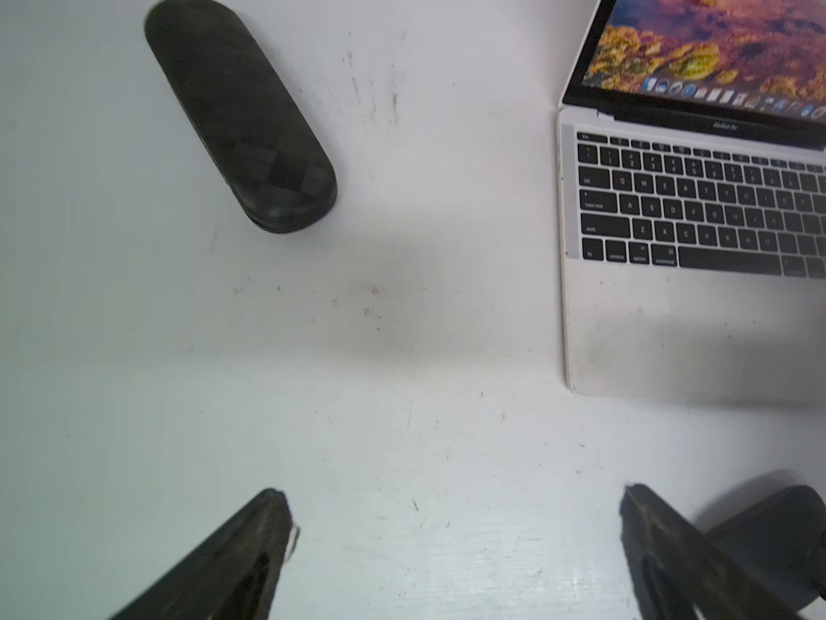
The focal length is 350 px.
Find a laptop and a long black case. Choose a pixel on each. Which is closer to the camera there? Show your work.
Laptop: pixel (719, 323), depth ≈ 26.5 cm
Long black case: pixel (241, 118), depth ≈ 20.8 cm
Comparison: 20.8 < 26.5
Closer to the camera: long black case
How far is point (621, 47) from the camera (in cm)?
24.5
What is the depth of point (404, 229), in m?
0.247
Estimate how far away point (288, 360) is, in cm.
22.0
